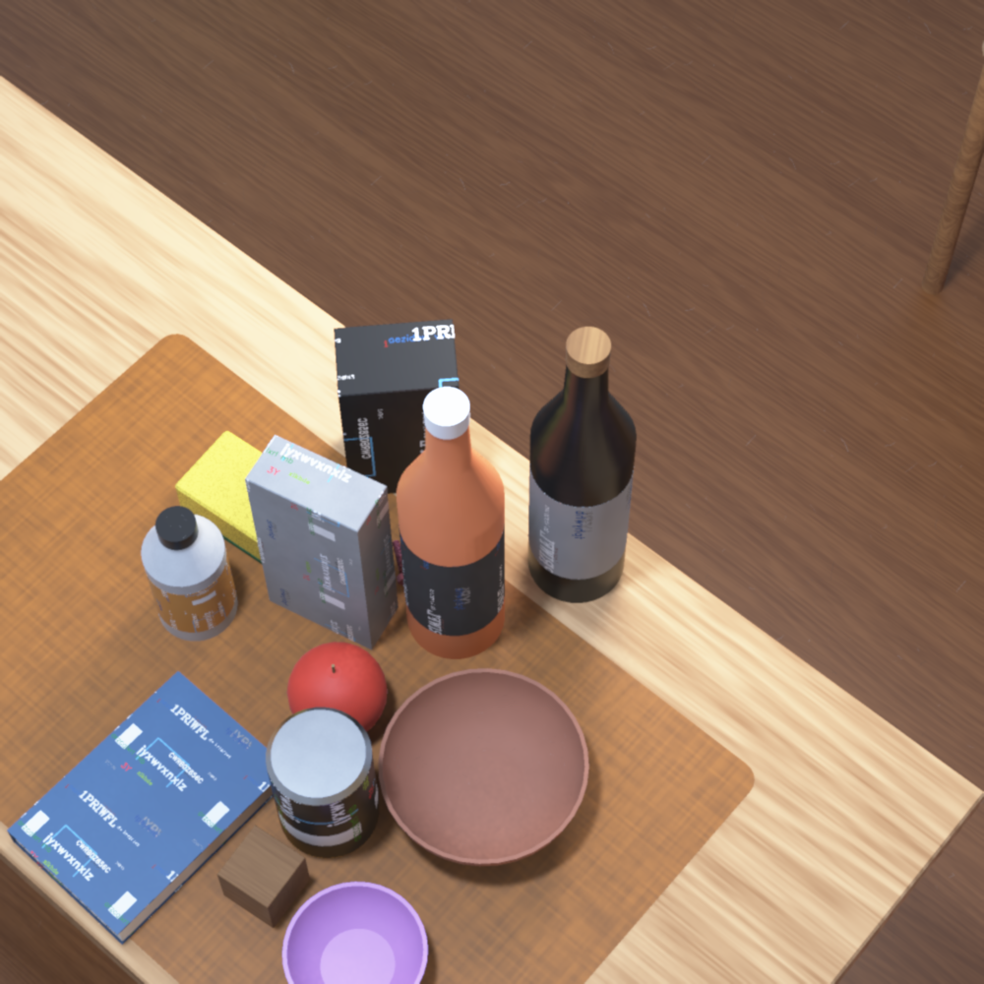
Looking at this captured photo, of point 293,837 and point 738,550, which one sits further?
point 738,550

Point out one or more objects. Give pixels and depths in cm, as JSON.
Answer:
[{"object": "box", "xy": [390, 392], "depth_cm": 159.9}]

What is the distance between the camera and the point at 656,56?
9.759 ft

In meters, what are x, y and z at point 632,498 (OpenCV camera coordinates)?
(0.170, 0.008, 2.620)

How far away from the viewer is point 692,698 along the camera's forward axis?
1.64 meters

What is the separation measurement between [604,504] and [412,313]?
1.25 meters

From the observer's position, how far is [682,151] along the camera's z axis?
9.484 feet

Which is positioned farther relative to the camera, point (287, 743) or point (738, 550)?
point (738, 550)

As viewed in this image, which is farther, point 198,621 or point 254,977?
point 198,621

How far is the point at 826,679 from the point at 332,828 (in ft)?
1.31

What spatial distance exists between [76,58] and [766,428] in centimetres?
109.6

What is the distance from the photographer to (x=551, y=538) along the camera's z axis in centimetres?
160.1

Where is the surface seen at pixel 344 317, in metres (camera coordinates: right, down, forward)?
(-0.188, -0.223, 2.758)

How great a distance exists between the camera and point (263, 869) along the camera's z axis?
4.994ft

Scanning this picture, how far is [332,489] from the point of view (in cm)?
151.3

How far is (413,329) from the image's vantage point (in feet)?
5.34

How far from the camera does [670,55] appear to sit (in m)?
2.98

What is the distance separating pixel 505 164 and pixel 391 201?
16.3 cm
